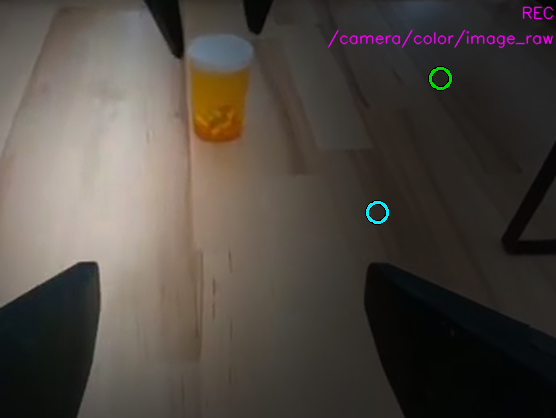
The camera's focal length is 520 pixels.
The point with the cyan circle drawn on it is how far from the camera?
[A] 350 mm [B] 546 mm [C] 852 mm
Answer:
[A] 350 mm
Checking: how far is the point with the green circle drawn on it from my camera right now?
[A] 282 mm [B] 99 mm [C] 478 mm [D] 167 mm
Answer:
[C] 478 mm
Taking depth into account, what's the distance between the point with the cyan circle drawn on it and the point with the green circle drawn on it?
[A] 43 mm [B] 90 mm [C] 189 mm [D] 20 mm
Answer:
[C] 189 mm
